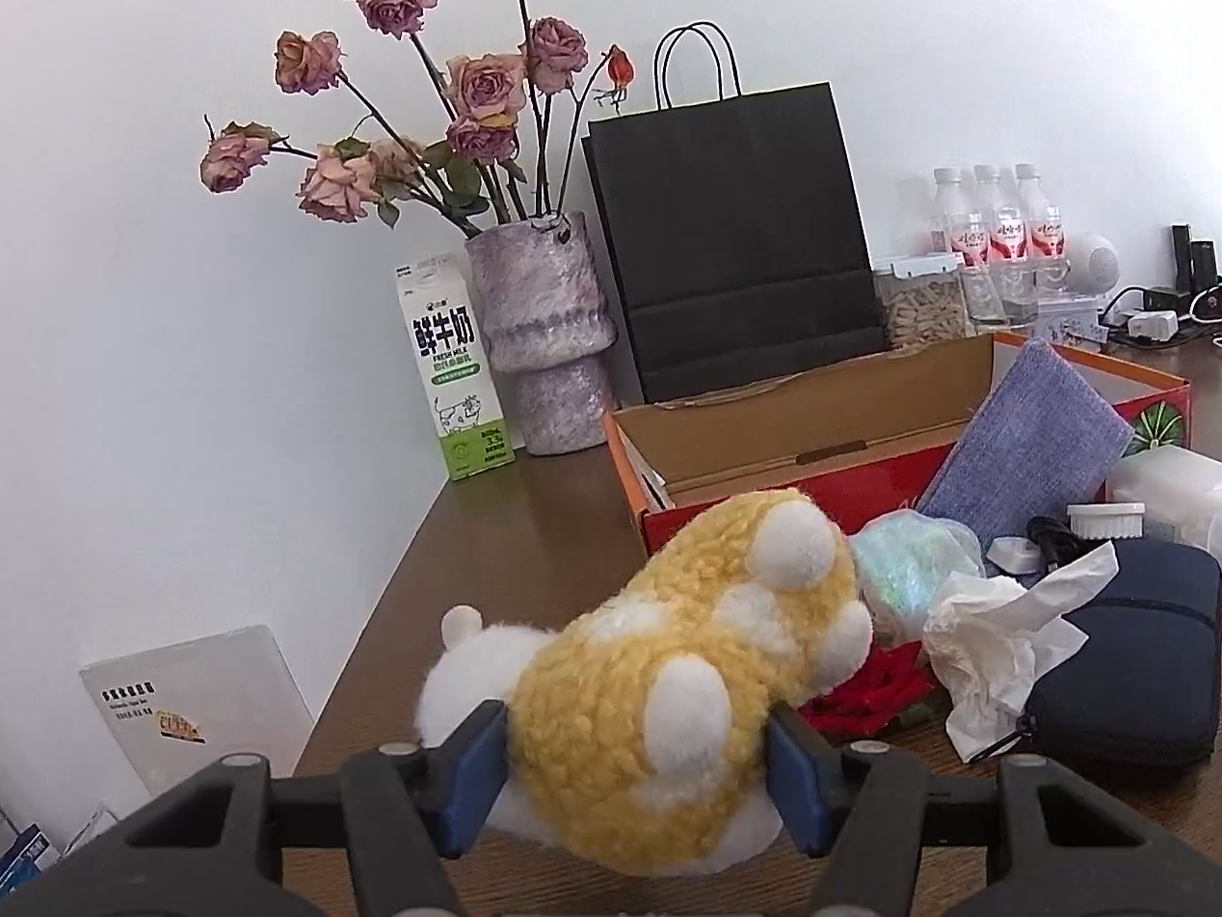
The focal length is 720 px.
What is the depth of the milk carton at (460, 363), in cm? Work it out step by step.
Actual size ~ 7.0 cm
Endpoints: (420, 375), (486, 356)
Apparent size = sqrt((486 - 420)**2 + (375 - 356)**2) = 69 px
Distance = focal length * actual size / apparent size = 720 * 7.0 / 69 = 73.0 cm
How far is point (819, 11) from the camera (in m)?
0.66
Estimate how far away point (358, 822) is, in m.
0.08
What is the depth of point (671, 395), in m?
0.71
